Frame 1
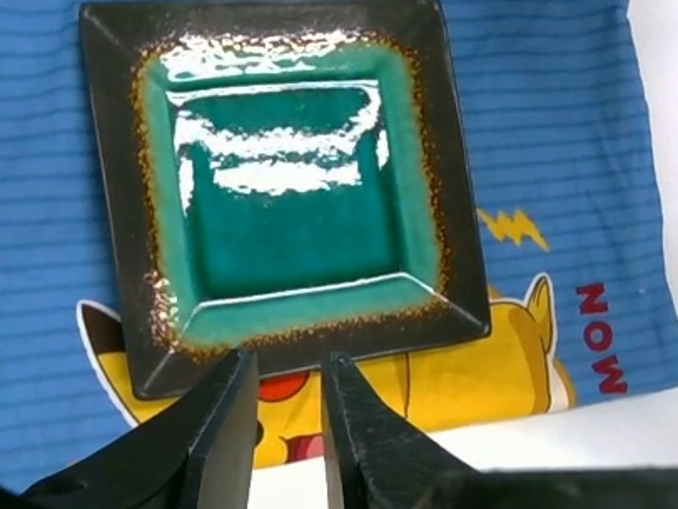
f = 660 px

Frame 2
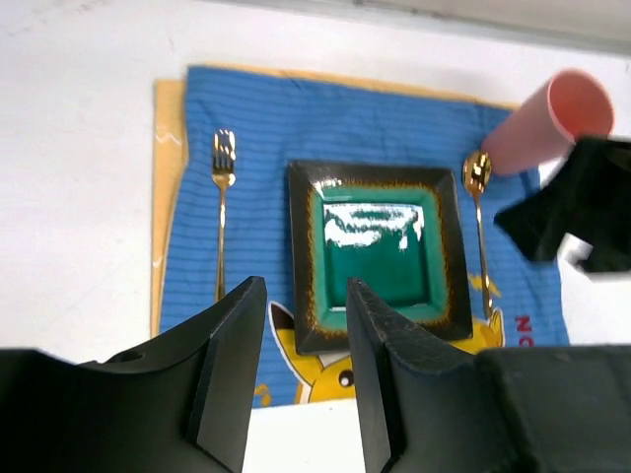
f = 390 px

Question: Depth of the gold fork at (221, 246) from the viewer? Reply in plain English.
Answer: About 407mm from the camera.

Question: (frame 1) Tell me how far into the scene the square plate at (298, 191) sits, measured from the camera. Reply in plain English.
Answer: The square plate at (298, 191) sits about 371mm away.

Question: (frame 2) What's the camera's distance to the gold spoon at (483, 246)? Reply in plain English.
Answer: Its depth is about 480mm.

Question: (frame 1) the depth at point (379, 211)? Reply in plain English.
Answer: Roughly 383mm.

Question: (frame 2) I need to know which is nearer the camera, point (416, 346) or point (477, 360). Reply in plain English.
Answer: That would be point (477, 360).

